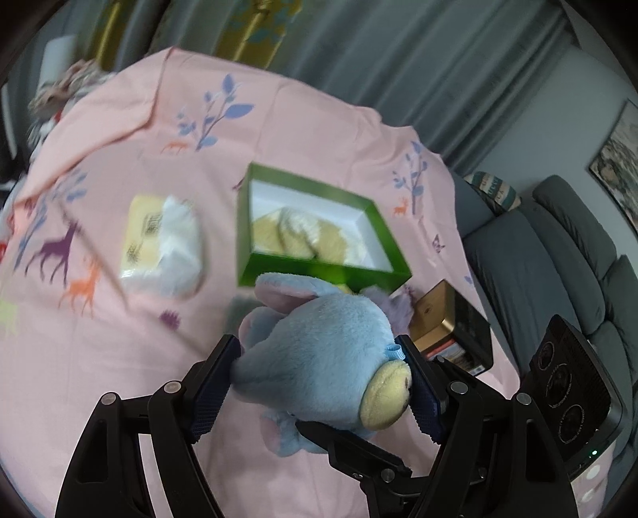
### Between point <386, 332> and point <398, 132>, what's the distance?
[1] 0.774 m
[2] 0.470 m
[1] 0.774 m

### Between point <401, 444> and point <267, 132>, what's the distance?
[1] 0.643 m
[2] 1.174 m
[1] 0.643 m

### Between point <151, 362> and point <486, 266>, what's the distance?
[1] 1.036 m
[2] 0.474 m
[1] 1.036 m

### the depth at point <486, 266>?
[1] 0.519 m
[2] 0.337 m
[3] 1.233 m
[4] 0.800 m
[4] 0.800 m

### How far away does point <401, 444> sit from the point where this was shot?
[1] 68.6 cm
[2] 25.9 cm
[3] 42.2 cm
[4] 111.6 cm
[2] 25.9 cm

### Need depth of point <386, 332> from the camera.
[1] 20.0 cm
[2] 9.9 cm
[2] 9.9 cm

